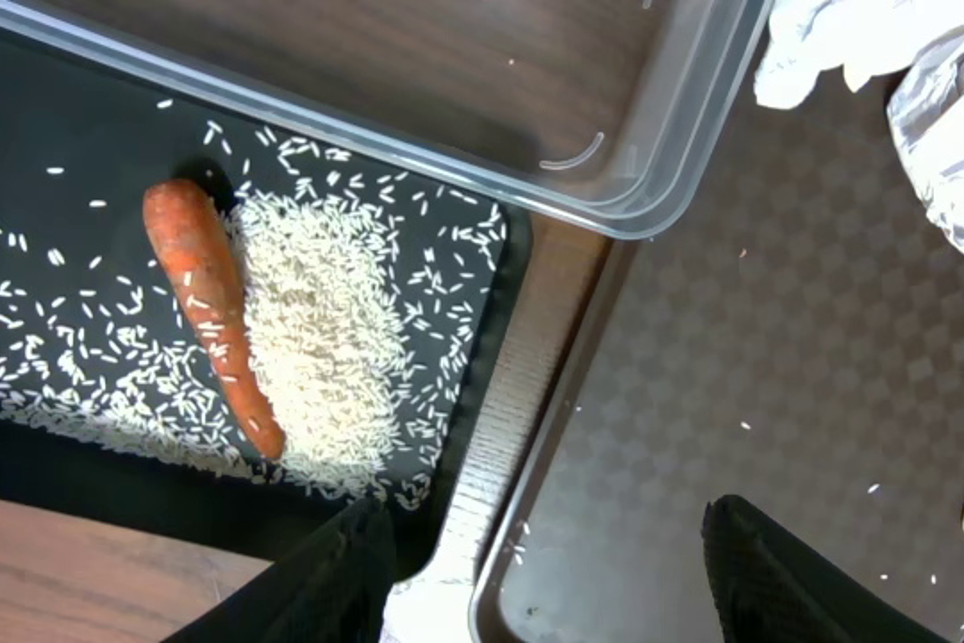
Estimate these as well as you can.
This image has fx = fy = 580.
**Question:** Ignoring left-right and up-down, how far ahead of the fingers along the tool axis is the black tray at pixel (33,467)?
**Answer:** Close to 0.13 m.

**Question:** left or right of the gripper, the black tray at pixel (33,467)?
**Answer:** I'd say left.

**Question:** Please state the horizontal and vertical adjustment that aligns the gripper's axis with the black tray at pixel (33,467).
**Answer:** It's 0.23 m left and 0.10 m down in the gripper's frame.

